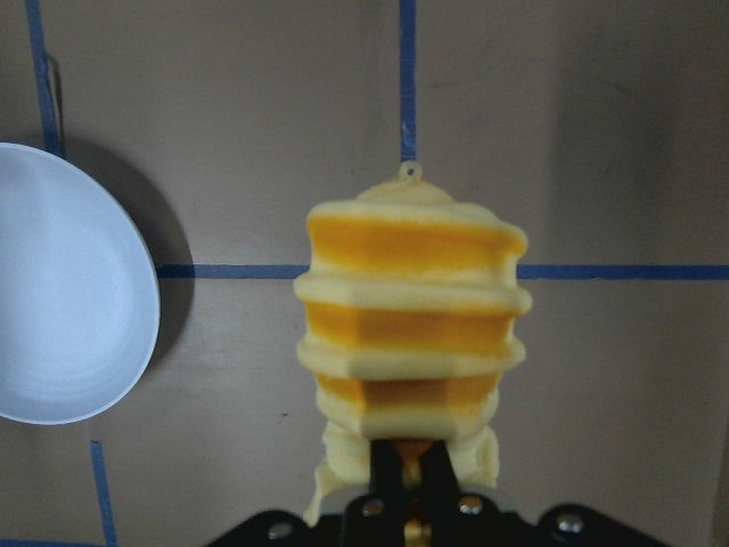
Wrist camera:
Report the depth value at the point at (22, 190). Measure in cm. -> 36.9
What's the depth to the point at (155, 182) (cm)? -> 36.3
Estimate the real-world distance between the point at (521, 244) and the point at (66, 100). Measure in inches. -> 13.4
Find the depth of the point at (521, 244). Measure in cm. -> 14.3
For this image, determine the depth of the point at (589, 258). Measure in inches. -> 13.7
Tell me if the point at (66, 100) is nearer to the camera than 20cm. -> no
